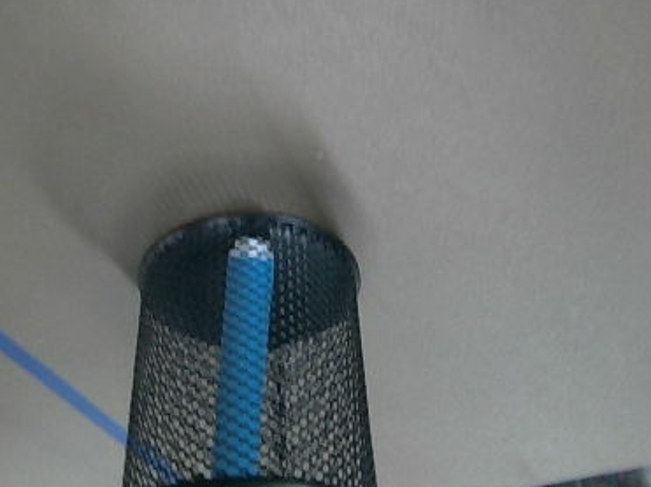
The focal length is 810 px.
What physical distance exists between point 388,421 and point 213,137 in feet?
0.688

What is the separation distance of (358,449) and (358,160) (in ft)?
0.293

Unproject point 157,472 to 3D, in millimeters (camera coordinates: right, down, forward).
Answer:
(-48, 66, 230)

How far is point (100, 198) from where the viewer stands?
0.873ft

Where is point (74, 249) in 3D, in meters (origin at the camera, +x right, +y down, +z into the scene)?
(-0.091, 0.002, 0.287)

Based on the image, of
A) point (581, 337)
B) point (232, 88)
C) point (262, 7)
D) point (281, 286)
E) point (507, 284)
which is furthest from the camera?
point (581, 337)

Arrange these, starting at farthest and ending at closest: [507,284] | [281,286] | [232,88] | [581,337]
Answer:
1. [581,337]
2. [507,284]
3. [281,286]
4. [232,88]

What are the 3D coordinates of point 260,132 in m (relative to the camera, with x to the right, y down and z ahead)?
(-0.020, -0.034, 0.247)

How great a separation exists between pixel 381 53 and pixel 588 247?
4.81 inches

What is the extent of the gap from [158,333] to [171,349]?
0.011m

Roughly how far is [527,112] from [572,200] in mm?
47

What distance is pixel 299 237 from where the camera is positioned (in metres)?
0.278

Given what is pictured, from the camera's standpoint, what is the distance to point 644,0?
220 millimetres

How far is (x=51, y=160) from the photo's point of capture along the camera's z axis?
0.821ft

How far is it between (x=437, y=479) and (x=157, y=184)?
0.911 feet

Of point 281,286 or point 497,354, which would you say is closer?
point 281,286

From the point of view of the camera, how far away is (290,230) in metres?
0.277

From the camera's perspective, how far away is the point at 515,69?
9.24 inches

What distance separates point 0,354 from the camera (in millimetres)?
341

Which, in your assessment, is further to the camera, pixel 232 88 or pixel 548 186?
pixel 548 186

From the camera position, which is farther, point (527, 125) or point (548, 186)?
point (548, 186)

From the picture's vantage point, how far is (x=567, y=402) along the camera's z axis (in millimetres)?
397

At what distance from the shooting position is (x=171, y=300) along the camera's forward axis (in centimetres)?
27.4
